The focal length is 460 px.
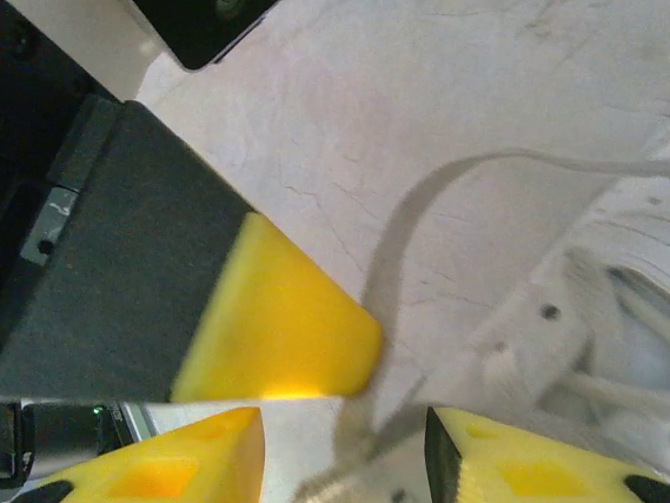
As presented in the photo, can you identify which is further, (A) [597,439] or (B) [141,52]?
(B) [141,52]

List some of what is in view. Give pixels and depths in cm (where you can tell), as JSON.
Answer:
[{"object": "slack lace", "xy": [395, 236]}, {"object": "shoe", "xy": [627, 291], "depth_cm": 9.5}]

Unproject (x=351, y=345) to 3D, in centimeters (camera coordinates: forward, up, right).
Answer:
(9.0, -1.8, 0.3)

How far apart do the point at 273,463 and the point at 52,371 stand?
218 millimetres

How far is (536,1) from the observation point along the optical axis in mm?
189

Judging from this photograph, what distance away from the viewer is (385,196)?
0.764 feet

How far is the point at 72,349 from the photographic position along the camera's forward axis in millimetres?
77

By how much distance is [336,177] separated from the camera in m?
0.259

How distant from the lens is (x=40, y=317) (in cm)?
7.8

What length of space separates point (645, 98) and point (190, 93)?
0.344 meters

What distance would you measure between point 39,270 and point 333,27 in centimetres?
24.2

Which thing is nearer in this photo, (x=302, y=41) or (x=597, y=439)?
(x=597, y=439)

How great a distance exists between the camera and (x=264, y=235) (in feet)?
0.259

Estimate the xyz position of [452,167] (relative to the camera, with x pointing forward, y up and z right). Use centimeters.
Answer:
(20.7, 3.7, 5.3)

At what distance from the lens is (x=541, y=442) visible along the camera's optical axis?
2.88 inches

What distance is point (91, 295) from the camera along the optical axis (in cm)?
7.8

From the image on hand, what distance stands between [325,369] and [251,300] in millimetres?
21

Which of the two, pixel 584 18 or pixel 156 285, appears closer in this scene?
pixel 156 285
